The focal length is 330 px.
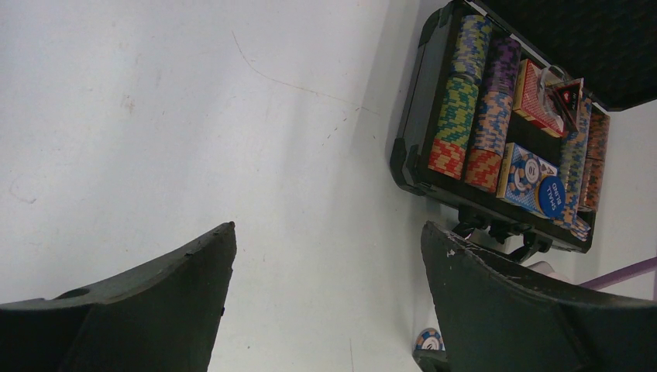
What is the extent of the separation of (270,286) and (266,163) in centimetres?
11.2

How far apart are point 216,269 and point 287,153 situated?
20.1 centimetres

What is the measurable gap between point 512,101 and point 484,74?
0.042m

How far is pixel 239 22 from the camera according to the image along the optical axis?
295mm

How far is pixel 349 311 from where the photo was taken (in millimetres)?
340

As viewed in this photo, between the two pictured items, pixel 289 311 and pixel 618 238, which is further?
pixel 618 238

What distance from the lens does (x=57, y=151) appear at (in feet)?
0.767

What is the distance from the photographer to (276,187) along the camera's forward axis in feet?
1.009

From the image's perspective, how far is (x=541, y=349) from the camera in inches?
2.52

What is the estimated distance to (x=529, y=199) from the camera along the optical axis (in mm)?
379

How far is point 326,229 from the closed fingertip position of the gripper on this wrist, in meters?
0.183

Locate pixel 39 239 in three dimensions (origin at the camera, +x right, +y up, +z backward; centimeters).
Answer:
(-20.2, -3.7, -22.8)

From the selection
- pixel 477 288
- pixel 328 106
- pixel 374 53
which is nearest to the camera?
pixel 477 288

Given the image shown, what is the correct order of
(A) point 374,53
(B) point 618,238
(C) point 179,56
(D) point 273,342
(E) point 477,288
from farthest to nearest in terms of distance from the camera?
1. (B) point 618,238
2. (A) point 374,53
3. (D) point 273,342
4. (C) point 179,56
5. (E) point 477,288

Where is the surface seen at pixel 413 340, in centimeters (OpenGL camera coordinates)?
(9.4, -17.6, -37.8)

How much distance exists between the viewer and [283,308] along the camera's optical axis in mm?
308

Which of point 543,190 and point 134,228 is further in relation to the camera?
point 543,190

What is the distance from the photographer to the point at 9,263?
0.221 metres

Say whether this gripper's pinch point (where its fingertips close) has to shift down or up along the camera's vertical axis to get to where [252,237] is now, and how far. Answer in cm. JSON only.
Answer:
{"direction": "down", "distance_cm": 2.6}

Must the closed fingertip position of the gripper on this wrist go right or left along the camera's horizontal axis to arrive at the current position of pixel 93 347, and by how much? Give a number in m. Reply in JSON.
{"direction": "left", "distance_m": 0.042}

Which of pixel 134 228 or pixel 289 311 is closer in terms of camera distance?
pixel 134 228

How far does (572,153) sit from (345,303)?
344 mm

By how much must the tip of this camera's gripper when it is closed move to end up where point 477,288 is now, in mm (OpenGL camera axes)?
(42, -9, 58)

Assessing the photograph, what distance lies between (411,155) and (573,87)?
0.246 metres

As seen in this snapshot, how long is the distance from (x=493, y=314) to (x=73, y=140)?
282 mm

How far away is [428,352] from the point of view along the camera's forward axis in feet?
1.167

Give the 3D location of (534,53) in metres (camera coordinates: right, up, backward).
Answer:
(0.248, 0.161, -0.402)
